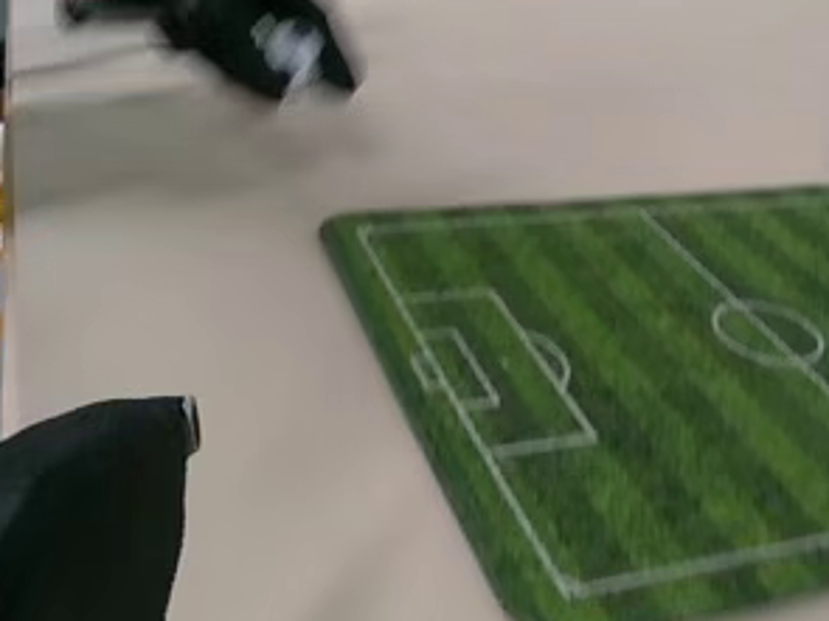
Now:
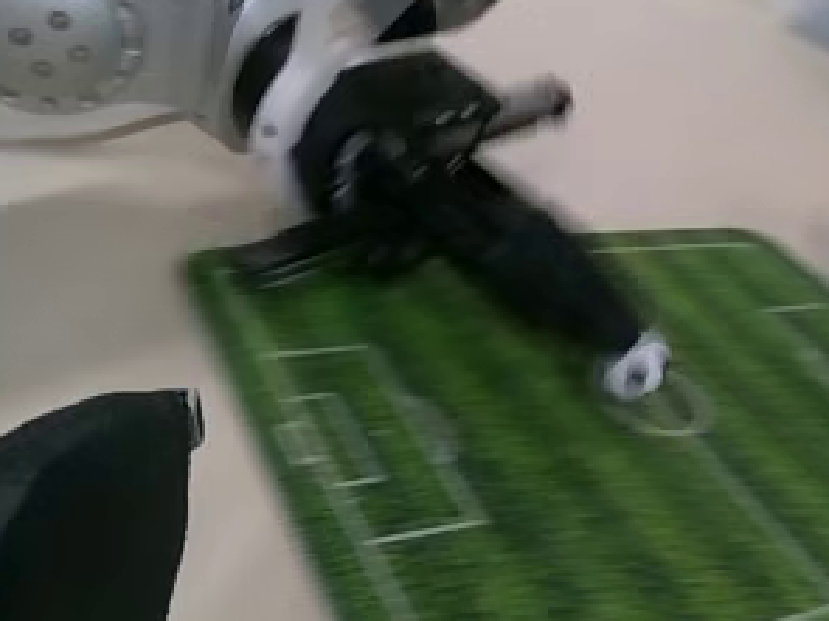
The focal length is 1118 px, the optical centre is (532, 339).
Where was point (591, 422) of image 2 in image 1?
[706, 354]
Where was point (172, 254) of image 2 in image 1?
[313, 219]
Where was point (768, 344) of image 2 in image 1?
out of view
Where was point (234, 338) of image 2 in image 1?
[366, 289]
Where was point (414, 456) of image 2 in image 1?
[533, 382]
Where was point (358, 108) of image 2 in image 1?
moved
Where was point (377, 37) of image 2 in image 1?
moved
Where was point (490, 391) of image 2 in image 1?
[607, 328]
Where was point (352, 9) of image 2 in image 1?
moved
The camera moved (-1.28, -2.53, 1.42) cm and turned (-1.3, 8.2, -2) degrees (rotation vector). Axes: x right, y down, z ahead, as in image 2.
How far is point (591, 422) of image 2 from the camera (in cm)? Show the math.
In image 1: (706, 354)
Lens distortion: small
Corrected for the turn = (706, 354) rotated by (1.3, -8.2, 2) degrees = (544, 332)
Disparity in y = 332 - 422 = -90 px
Pixels from centre = 332 - 339 = -7 px
Depth = (focal length * move down - pixels from centre * move ahead) / disparity = (1118 * (-2.53) - (-7) * 1.42) / (-90) = (-2828.54 - (-9.94)) / (-90) = -2818.6 / (-90) = 31.3 cm
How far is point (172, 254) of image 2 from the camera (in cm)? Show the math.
In image 1: (313, 219)
Lens distortion: small
Corrected for the turn = (313, 219) rotated by (1.3, -8.2, 2) degrees = (145, 177)
Disparity in y = 177 - 254 = -77 px
Pixels from centre = 177 - 339 = -162 px
Depth = (focal length * move down - pixels from centre * move ahead) / disparity = (1118 * (-2.53) - (-162) * 1.42) / (-77) = (-2828.54 - (-230.04)) / (-77) = -2598.5 / (-77) = 33.7 cm
